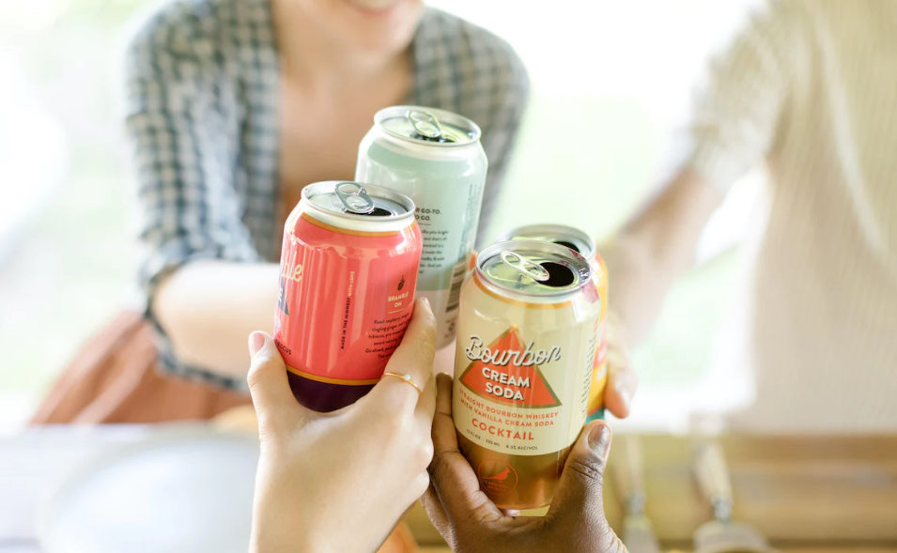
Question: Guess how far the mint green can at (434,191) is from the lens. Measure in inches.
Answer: Around 21.4 in.

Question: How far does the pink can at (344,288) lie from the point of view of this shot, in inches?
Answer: Maybe 19.7 in.

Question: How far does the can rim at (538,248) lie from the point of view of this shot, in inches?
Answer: 21.4 in.

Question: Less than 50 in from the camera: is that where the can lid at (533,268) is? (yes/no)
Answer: Yes

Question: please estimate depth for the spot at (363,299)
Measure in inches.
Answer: Maybe 19.9 in.

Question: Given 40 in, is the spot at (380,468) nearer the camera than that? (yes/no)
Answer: Yes

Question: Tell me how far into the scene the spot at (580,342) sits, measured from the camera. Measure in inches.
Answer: That's 20.1 in.

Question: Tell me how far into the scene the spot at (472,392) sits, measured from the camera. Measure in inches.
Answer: 20.8 in or so.

